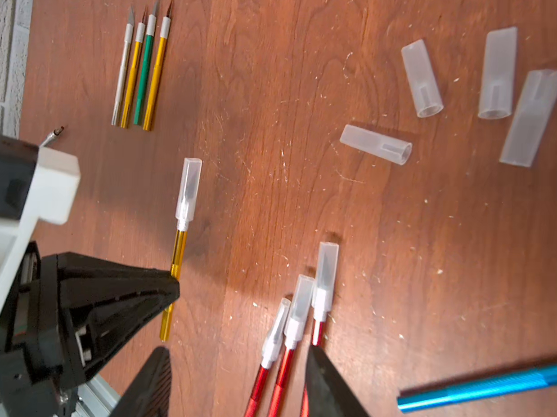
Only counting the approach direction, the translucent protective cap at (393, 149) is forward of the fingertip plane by 10.1 cm.
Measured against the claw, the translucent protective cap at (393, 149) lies right.
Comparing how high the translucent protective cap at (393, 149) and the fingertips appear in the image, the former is higher.
